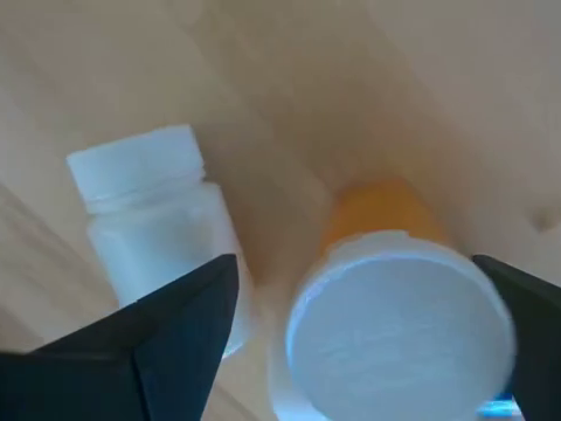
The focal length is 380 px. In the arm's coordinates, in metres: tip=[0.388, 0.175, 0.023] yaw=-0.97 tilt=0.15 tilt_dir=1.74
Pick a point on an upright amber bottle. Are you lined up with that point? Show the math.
Upright amber bottle: at (390, 304)
Going straight down, the gripper lands at: (362, 275)
Gap right in the picture ≈ 0.007 m
Gap up in the picture ≈ 0.011 m (measured in the arm's xy plane; from this camera angle, the point appears below the landing spot)
Picture right, in the arm's axes = (cos(yaw), sin(yaw)) = (cos(-0.97), sin(-0.97)) = (0.565, -0.825)
Picture up, in the arm's axes = (-sin(yaw), cos(yaw)) = (0.825, 0.565)
Move = gap right × picture right + gap up × picture up = 0.007 × (0.565, -0.825) + 0.011 × (0.825, 0.565) = (0.013, 0.000) m
Target = tip + move = (0.388, 0.175) + (0.013, 0.000) = (0.401, 0.175) m
Length of the move = √(0.013² + 0.000²) = 0.013 m
Lined up (within 0.02 m)? 0.013 < 0.02, so yes
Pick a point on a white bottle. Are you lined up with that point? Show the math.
White bottle: at (157, 228)
Going straight down, the gripper lands at: (362, 275)
Gap right in the picture ≈ -0.056 m
Gap up in the picture ≈ 0.014 m
Picture right, in the arm's axes = (cos(yaw), sin(yaw)) = (cos(-0.97), sin(-0.97)) = (0.565, -0.825)
Picture up, in the arm's axes = (-sin(yaw), cos(yaw)) = (0.825, 0.565)
Move = gap right × picture right + gap up × picture up = -0.056 × (0.565, -0.825) + 0.014 × (0.825, 0.565) = (-0.020, 0.054) m
Target = tip + move = (0.388, 0.175) + (-0.020, 0.054) = (0.368, 0.229) m
Length of the move = √((-0.020)² + 0.054²) = 0.058 m
Lined up (within 0.02 m)? 0.058 ≥ 0.02, so no
